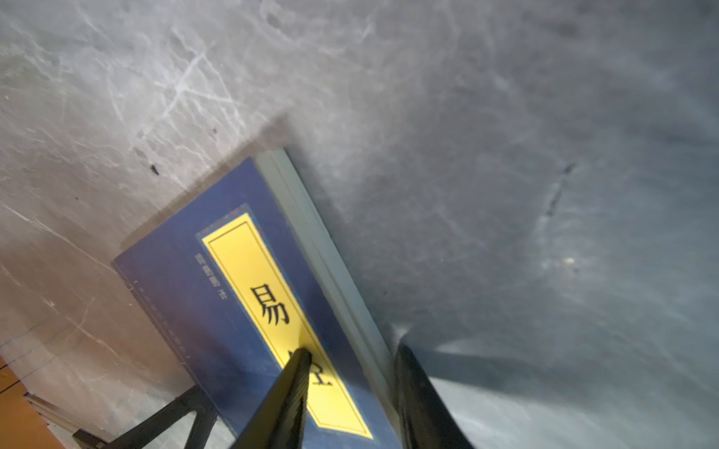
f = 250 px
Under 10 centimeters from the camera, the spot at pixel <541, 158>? yep
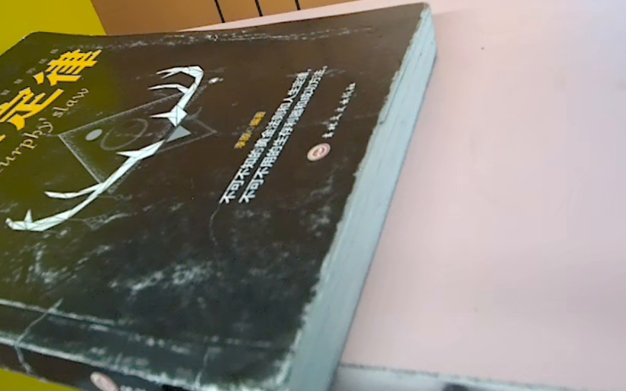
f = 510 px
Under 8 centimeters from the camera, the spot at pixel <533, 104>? nope
